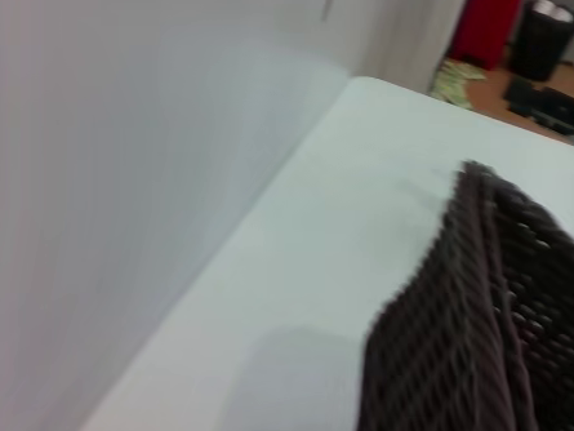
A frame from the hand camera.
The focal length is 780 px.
> Find the pale wall and give the pixel. Return JSON.
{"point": [106, 137]}
> I want to know how far the surface at (x=103, y=35) is from the camera. Answer in inches. Return JSON.
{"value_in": 10.1}
> Give me the range from the camera to the table near (x=287, y=267). Answer in inches. Return JSON.
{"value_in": 20.5}
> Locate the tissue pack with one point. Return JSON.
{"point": null}
